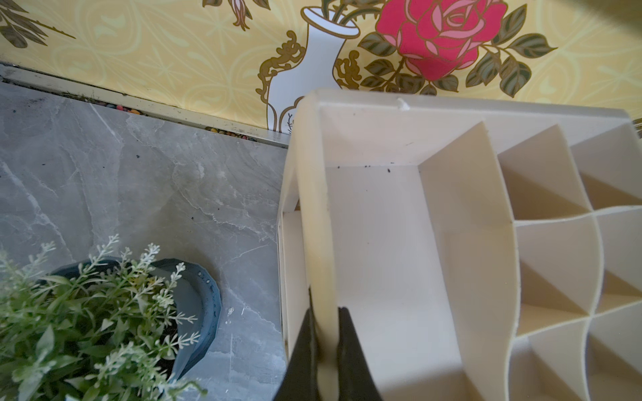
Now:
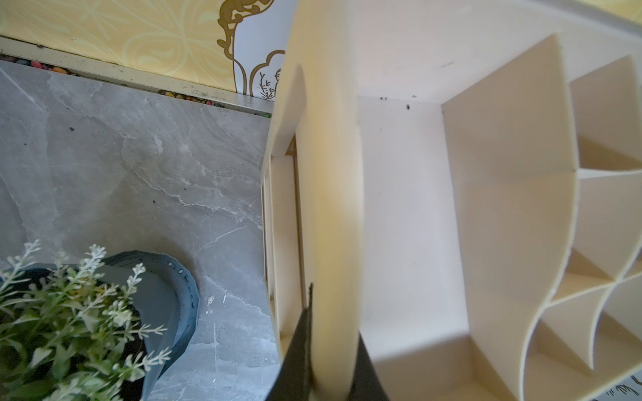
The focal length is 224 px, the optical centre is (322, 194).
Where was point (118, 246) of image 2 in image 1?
[159, 254]
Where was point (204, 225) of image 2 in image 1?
[231, 241]
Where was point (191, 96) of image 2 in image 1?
[230, 131]
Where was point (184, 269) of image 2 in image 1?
[211, 279]
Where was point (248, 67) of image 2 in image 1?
[278, 109]
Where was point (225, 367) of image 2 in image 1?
[237, 378]
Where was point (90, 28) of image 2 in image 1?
[162, 81]
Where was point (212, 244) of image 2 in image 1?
[237, 259]
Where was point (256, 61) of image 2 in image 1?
[285, 105]
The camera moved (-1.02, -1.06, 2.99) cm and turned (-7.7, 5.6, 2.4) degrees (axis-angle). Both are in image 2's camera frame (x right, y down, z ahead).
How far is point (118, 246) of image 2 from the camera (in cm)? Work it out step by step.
In image 1: (159, 254)
Lens distortion: small
Corrected for the turn = (159, 254) rotated by (7.7, -5.6, -2.4) degrees = (131, 234)
Parallax in x = 131 - 118 = 13 px
Pixels from centre = 131 - 322 = -191 px
Depth = (focal length * move right - pixels from centre * move ahead) / parallax = (224 * (-1.02) - (-191) * 2.99) / 13 = (-228.48 - (-571.09)) / 13 = 342.61 / 13 = 26.4 cm
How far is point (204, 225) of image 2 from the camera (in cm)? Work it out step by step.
In image 1: (231, 241)
Lens distortion: small
Corrected for the turn = (231, 241) rotated by (7.7, -5.6, -2.4) degrees = (208, 216)
Parallax in y = 216 - 225 = -9 px, too small to triangulate
Depth ≈ 29.6 cm
